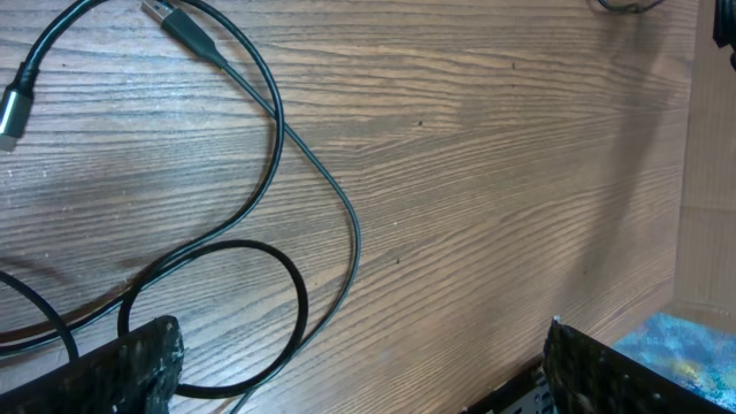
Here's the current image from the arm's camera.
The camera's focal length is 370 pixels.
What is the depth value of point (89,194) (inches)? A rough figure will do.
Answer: 8
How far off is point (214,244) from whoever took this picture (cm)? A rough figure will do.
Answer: 24
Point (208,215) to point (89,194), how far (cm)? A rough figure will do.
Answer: 6
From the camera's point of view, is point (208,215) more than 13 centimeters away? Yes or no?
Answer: yes
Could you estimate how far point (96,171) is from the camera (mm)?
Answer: 202
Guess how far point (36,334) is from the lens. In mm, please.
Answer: 197
